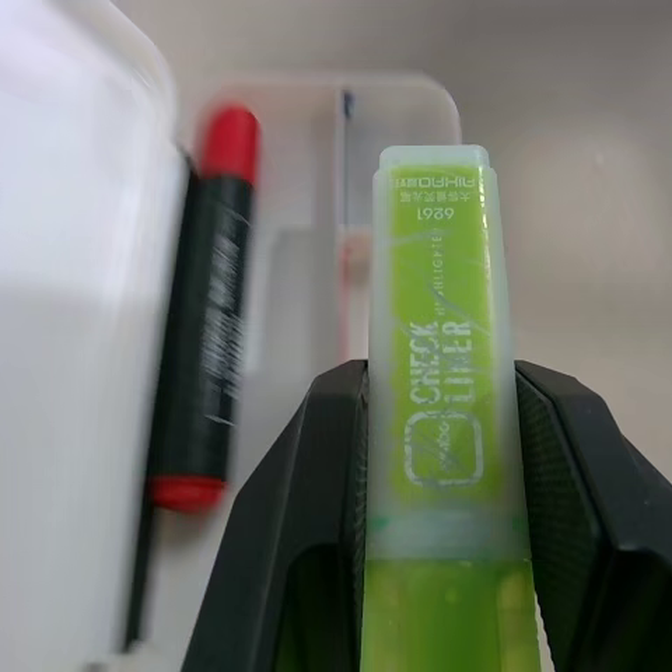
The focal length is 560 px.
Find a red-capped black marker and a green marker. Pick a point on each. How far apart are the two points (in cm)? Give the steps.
Red-capped black marker: at (202, 353), depth ≈ 16.5 cm
Green marker: at (448, 588), depth ≈ 7.7 cm
Difference in the image plane ≈ 7.2 cm
Depth difference = 16.5 - 7.7 = 8.8 cm
Straight-line distance = √(difference in the image plane² + depth difference²) = √(7.2² + 8.8²) = 11.4 cm
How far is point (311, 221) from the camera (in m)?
0.194
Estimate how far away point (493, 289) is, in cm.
9.7
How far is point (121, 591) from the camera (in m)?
0.144
